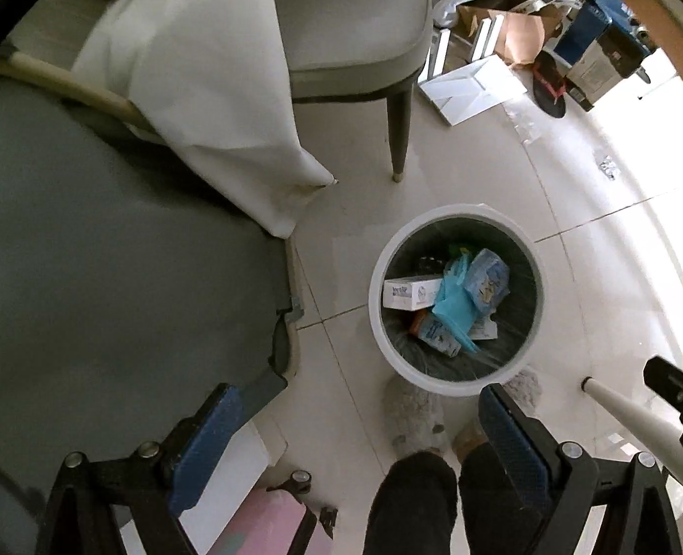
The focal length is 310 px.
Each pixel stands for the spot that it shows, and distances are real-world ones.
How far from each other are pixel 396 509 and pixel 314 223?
1.858 feet

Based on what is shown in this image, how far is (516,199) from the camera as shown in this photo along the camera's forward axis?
57.3cm

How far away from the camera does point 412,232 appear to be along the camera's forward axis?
1.209 ft

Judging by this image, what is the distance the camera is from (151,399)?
0.826 feet

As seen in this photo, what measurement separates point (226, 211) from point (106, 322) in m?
0.257

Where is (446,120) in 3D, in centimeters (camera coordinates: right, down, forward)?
(23.0, -35.7, 59.1)

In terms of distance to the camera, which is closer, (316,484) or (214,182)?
(214,182)

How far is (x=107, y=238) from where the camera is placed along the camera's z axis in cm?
21.7

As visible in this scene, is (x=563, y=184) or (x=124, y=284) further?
(x=563, y=184)

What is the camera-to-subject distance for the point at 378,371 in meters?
0.628

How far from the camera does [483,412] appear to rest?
98 millimetres

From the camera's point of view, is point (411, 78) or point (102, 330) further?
point (411, 78)

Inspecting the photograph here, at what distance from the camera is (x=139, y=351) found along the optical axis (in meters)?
0.248

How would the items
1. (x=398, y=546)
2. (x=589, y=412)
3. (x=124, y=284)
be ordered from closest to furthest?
(x=124, y=284) → (x=398, y=546) → (x=589, y=412)

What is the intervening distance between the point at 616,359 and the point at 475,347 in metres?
0.551

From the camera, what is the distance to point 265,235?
0.563 m

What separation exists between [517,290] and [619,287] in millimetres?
442

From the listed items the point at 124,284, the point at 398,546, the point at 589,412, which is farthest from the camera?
the point at 589,412

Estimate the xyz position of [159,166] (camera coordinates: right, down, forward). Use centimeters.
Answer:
(-20.8, -12.9, 28.8)

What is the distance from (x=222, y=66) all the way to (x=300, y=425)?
701mm

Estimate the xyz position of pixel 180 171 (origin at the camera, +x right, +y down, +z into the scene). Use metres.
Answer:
(-0.200, -0.134, 0.325)

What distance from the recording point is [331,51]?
8.38 inches

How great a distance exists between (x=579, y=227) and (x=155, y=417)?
0.843 meters
